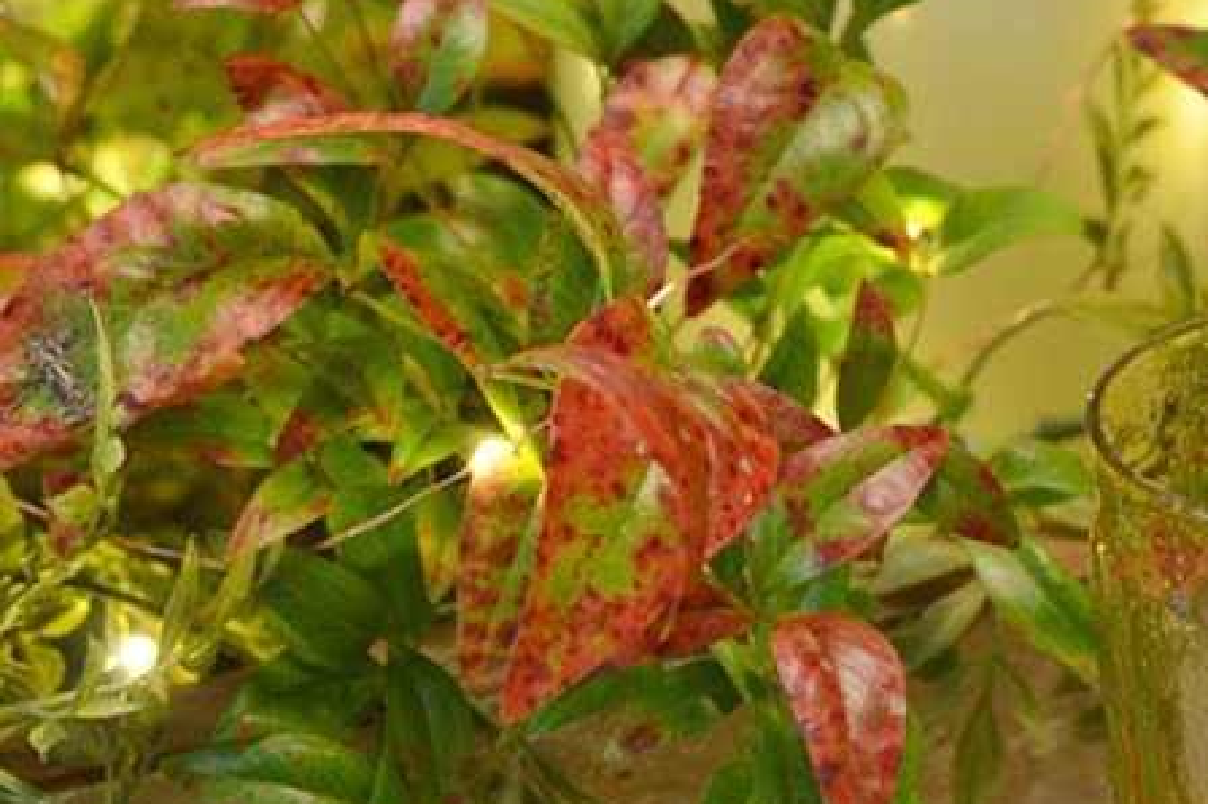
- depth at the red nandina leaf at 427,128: 0.662 metres
